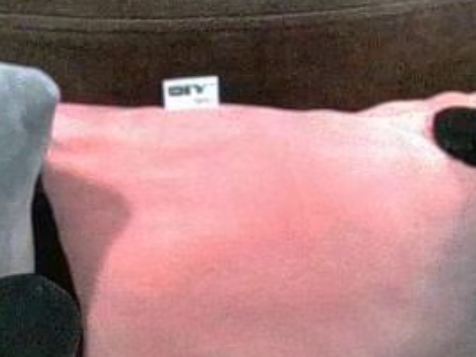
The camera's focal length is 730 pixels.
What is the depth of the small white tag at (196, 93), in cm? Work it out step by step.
Real size ≈ 2.8 cm
Edges: (164, 93), (217, 93)
Apparent size = 217 − 164 = 53 px
Distance = focal length × real size ÷ apparent size = 730 × 2.8 ÷ 53 = 38.6 cm
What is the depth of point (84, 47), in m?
0.355
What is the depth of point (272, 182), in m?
0.340
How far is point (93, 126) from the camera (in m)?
0.369
